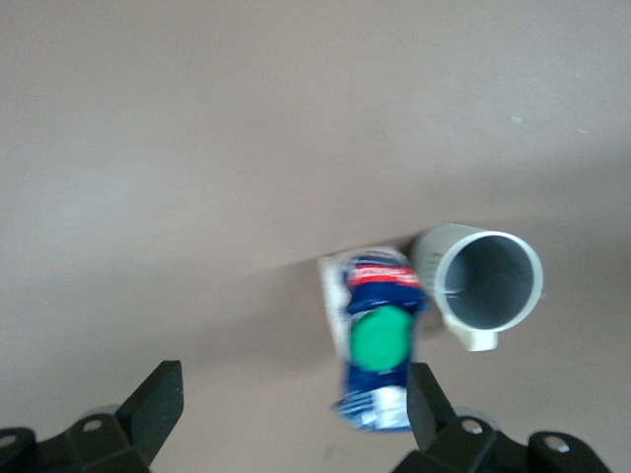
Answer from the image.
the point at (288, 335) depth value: 0.405 m
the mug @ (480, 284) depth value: 0.380 m
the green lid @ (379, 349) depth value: 0.208 m
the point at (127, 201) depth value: 0.384 m
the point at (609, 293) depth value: 0.399 m
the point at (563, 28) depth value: 0.361 m
